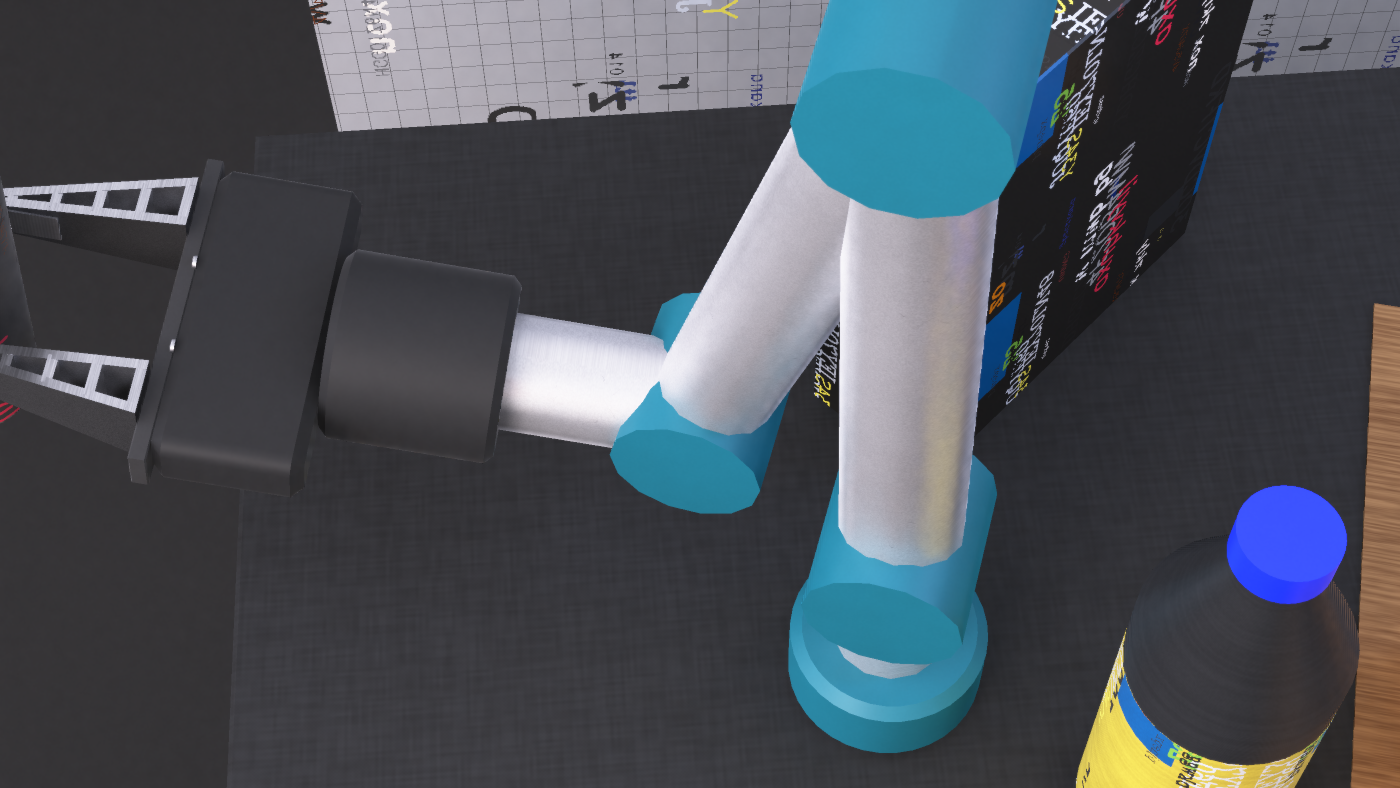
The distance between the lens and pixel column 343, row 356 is 739 mm.
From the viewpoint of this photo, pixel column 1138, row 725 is 681 mm away.
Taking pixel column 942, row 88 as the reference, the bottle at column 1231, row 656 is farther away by 137 mm.
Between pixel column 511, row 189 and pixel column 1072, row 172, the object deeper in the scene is pixel column 511, row 189.
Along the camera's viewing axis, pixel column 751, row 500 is 769 mm out.
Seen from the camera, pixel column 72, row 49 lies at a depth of 2089 mm.
